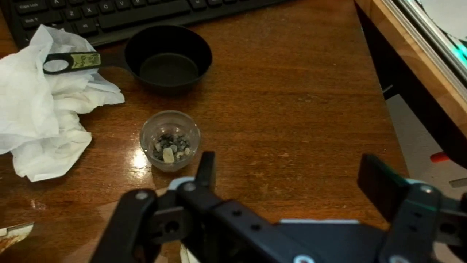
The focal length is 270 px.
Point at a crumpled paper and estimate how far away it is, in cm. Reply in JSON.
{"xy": [54, 109], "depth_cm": 24.3}
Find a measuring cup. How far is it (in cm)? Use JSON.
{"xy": [168, 69], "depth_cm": 32.2}
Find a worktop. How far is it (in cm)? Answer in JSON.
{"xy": [285, 109], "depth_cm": 34.3}
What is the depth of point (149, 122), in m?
0.23
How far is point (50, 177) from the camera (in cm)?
23.9
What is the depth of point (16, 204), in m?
0.24
